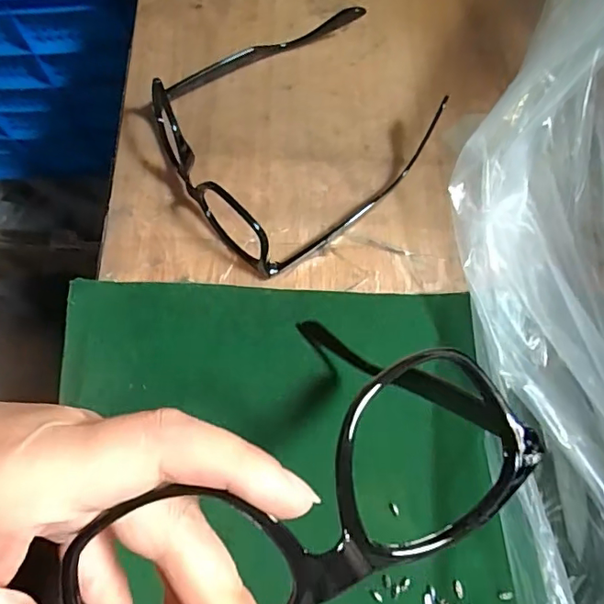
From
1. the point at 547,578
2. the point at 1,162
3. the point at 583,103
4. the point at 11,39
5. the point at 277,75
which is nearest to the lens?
the point at 547,578

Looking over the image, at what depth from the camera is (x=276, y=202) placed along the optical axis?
0.327 meters

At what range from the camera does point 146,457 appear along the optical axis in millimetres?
129

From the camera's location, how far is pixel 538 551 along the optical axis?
238mm

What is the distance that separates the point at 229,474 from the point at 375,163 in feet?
0.835

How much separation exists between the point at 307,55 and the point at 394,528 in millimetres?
297

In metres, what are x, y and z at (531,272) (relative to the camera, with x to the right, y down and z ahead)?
(0.128, -0.019, 0.310)

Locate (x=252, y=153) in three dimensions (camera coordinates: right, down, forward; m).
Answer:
(-0.032, -0.096, 0.331)

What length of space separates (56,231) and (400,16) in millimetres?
594

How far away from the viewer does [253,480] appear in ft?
0.438

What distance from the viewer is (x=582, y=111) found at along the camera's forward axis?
0.989ft

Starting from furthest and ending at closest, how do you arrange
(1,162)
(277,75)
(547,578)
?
1. (1,162)
2. (277,75)
3. (547,578)

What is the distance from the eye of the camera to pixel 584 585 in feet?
0.908

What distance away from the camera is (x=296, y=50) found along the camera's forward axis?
0.356m

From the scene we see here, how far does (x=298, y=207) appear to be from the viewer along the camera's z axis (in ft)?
1.071

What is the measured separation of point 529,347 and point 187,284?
191 mm

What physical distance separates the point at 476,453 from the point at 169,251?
199 mm

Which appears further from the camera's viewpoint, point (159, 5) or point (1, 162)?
point (1, 162)

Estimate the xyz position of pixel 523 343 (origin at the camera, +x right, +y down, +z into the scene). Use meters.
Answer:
(0.118, 0.021, 0.300)

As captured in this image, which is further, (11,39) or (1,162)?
(1,162)

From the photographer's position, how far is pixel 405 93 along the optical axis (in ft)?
1.153

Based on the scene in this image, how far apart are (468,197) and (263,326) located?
0.136m

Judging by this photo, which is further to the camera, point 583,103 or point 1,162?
point 1,162
